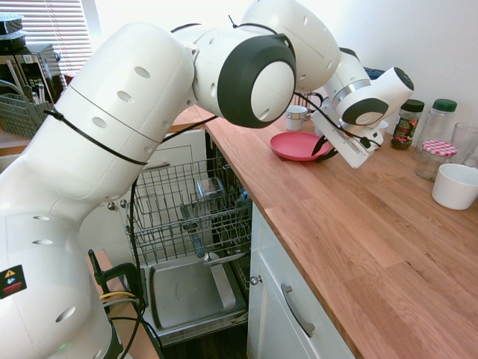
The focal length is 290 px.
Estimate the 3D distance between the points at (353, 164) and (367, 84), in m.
0.25
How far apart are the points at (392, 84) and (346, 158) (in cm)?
24.0
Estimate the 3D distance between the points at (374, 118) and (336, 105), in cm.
9.0
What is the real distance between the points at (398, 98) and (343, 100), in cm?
12.5
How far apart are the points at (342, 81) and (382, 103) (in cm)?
9.9
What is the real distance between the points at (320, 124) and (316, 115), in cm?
2.9
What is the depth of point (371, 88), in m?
0.61
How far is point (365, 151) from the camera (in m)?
0.75
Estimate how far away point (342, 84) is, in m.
0.63
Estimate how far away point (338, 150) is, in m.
0.82
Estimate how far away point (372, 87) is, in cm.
61.4
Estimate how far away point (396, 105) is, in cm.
65.7
